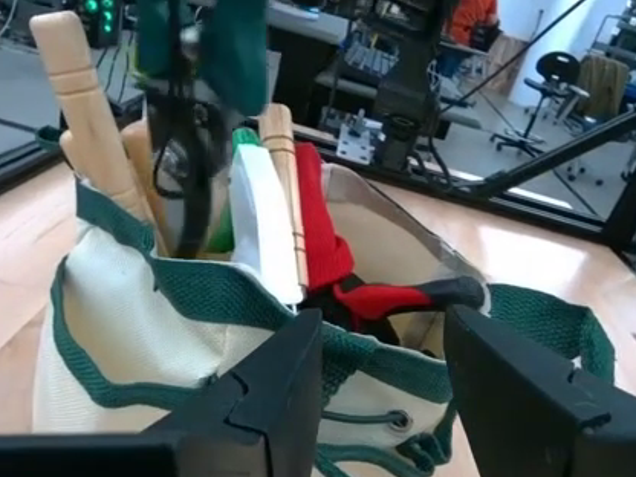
Operator: Do I correct left or right to get aligned with the red glove @ (323, 248)?
Robot: left
Operator: Estimate how far from the lens the red glove @ (323, 248) is. In inches, please. Just the number.
Robot: 9.8
